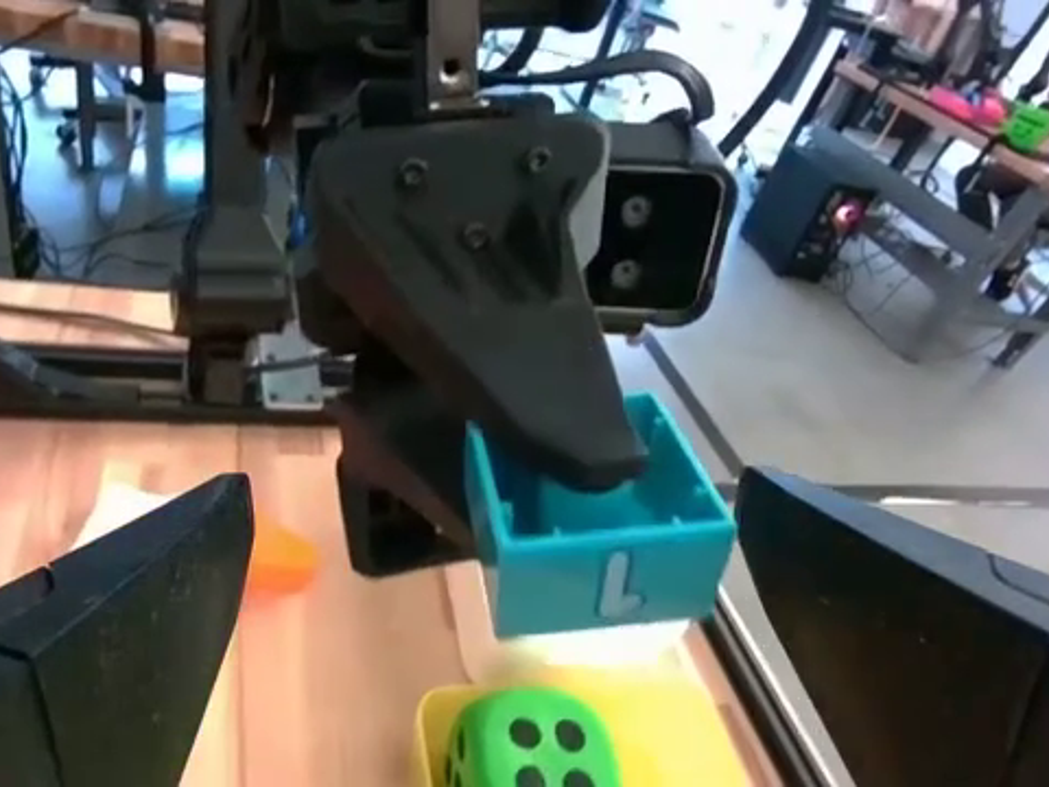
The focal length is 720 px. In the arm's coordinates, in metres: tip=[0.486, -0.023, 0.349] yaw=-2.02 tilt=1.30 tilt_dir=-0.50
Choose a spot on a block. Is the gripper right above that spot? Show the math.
Block: pixel (591, 536)
Spot straight below the gripper: (511, 510)
Error right in the picture ≈ 0.007 m
Error up in the picture ≈ -0.013 m
Picture right, in the arm's axes = (cos(yaw), sin(yaw)) = (cos(-2.02), sin(-2.02)) = (-0.434, -0.901)
Picture up, in the arm's axes = (-sin(yaw), cos(yaw)) = (0.901, -0.434)
Move = error right * picture right + error up * picture up = 0.007 * (-0.434, -0.901) + (-0.013) * (0.901, -0.434) = (-0.015, -0.001) m
Goal = tip + move = (0.486, -0.023) + (-0.015, -0.001) = (0.471, -0.024) m
Distance to move = sqrt((-0.015)^2 + (-0.001)^2) = 0.015 m
Lined up (within 0.02 m)? 0.015 < 0.02, so yes
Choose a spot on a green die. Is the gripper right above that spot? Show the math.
Green die: pixel (527, 742)
Spot straight below the gripper: (511, 510)
Error right in the picture ≈ 0.087 m
Error up in the picture ≈ 0.111 m (measured parallel to the ground, though from here the point appears below the landing spot)
Picture right, in the arm's axes = (cos(yaw), sin(yaw)) = (cos(-2.02), sin(-2.02)) = (-0.434, -0.901)
Picture up, in the arm's axes = (-sin(yaw), cos(yaw)) = (0.901, -0.434)
Move = error right * picture right + error up * picture up = 0.087 * (-0.434, -0.901) + 0.111 * (0.901, -0.434) = (0.062, -0.127) m
Goal = tip + move = (0.486, -0.023) + (0.062, -0.127) = (0.548, -0.150) m
Distance to move = sqrt(0.062^2 + (-0.127)^2) = 0.141 m
Lined up (within 0.02 m)? 0.141 >= 0.02, so no
